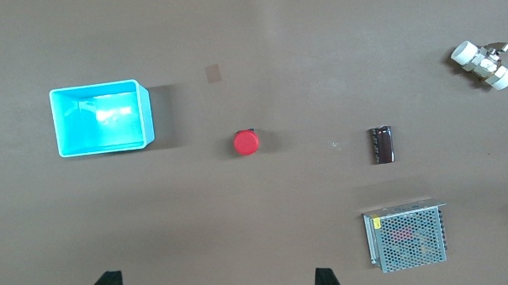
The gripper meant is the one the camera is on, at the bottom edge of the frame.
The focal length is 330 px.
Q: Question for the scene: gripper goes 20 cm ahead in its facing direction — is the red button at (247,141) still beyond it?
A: yes
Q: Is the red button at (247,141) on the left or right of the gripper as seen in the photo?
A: right
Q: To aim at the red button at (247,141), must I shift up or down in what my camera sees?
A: up
